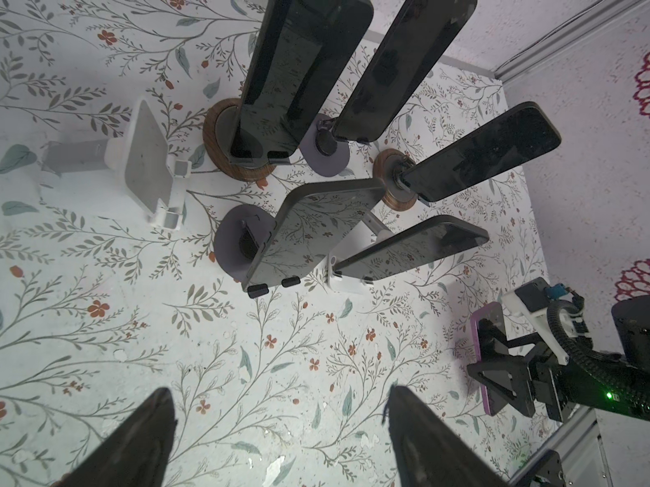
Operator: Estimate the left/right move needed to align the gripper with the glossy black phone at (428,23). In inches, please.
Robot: 5.0 in to the right
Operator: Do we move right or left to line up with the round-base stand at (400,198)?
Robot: right
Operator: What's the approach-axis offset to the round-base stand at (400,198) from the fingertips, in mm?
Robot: about 344 mm
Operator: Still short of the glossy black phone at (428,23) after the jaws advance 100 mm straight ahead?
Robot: yes
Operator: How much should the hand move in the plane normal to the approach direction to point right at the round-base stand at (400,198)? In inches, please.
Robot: 7.2 in to the right, then 1.7 in down
